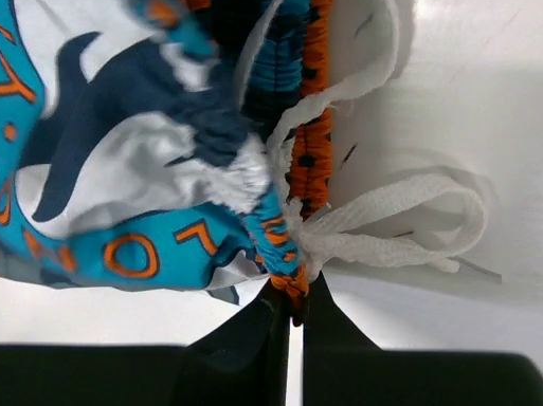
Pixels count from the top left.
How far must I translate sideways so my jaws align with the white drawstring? right by 0.3 inches
